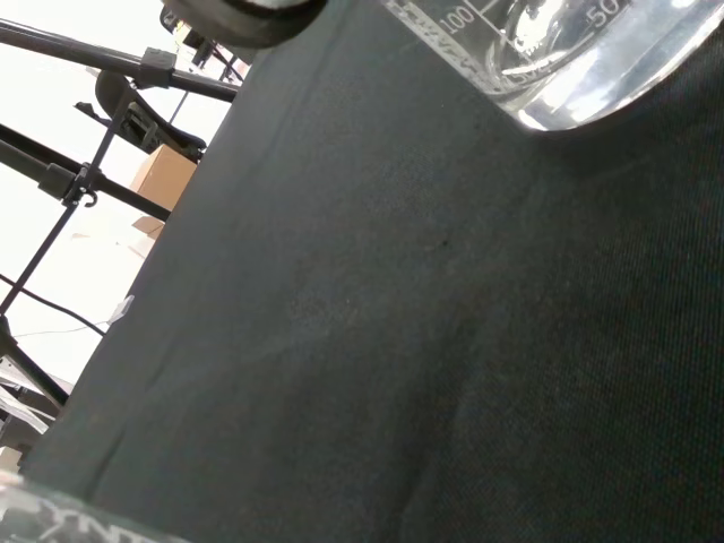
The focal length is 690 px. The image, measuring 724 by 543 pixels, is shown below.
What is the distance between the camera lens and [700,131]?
125mm

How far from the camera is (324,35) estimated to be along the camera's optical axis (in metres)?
0.48

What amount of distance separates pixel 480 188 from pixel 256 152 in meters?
0.31

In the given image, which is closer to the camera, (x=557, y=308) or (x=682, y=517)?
(x=682, y=517)

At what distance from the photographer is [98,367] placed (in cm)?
53.3

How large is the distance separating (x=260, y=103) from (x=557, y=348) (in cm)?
46.6

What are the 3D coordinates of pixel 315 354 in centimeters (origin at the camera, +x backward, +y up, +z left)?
(-21.4, -2.5, 1.6)

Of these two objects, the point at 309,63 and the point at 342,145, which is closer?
the point at 342,145

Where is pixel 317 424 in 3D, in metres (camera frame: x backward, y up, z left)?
(-0.187, -0.041, 0.013)

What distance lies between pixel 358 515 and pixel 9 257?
3.14 metres

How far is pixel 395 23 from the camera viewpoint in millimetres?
339

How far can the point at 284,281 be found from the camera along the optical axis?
27.5cm

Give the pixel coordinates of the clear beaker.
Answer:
(566, 68)

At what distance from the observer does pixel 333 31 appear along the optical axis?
0.46m

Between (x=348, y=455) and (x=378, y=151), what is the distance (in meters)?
0.13

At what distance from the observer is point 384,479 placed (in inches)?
5.85

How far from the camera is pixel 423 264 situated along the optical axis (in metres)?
0.18

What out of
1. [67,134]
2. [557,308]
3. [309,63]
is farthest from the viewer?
[67,134]
